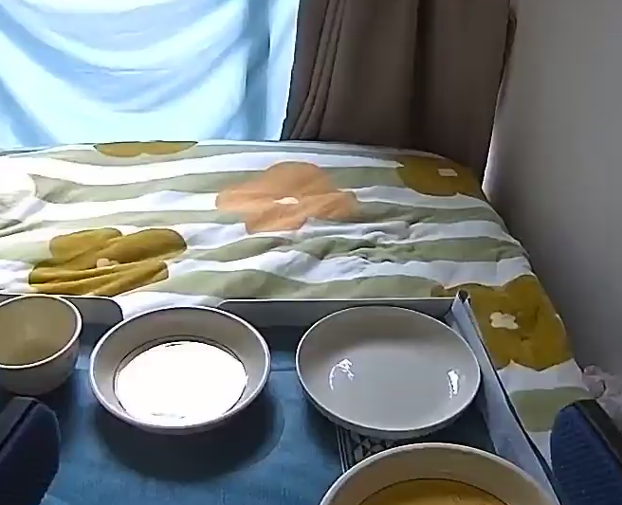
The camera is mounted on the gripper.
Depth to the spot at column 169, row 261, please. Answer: About 40.4 in from the camera.
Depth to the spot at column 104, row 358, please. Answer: About 21.3 in from the camera.
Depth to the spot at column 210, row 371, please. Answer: About 22.1 in from the camera.
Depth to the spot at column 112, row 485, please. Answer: About 17.4 in from the camera.
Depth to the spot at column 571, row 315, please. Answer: About 45.0 in from the camera.
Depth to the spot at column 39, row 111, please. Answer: About 63.5 in from the camera.
